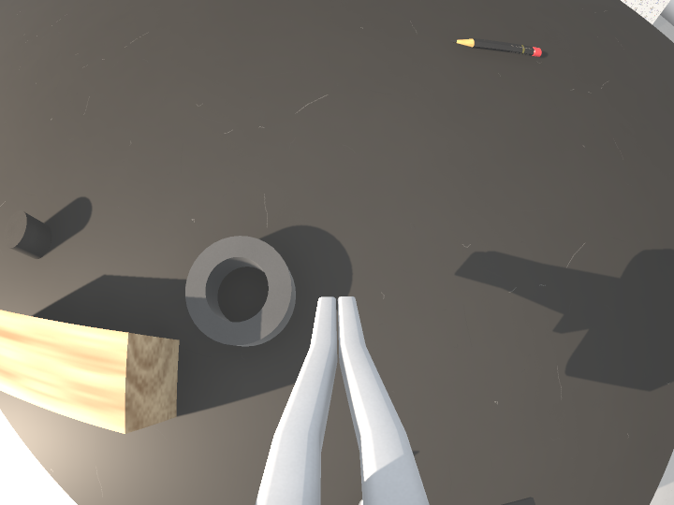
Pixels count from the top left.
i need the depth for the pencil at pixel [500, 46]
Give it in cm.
23.2 centimeters
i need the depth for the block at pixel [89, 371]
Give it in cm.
11.7 centimeters
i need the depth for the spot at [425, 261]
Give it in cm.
18.6 centimeters
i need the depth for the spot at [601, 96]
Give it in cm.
23.1 centimeters
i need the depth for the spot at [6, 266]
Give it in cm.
18.2 centimeters
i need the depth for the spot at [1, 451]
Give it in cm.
87.2 centimeters
